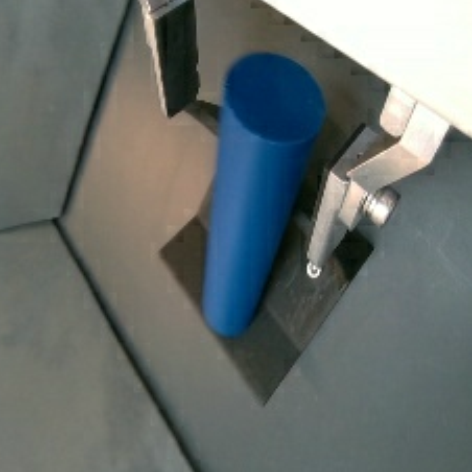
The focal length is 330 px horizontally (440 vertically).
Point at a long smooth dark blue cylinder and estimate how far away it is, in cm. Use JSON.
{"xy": [274, 109], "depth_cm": 12.2}
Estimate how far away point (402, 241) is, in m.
0.20
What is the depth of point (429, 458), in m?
0.21
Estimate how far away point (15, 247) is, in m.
0.39
